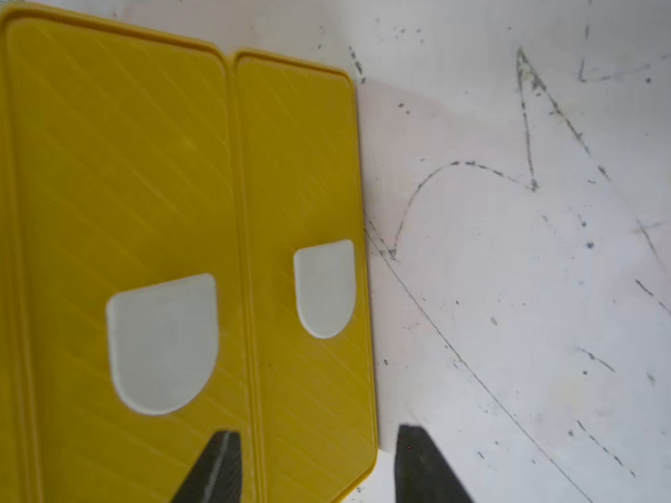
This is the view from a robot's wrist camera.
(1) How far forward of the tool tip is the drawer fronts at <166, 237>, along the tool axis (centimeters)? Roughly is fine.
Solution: 6 centimeters
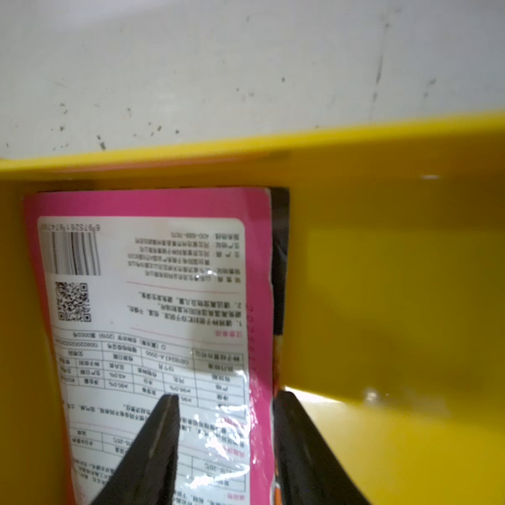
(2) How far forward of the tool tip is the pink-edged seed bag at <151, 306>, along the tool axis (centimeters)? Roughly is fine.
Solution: 3 centimeters
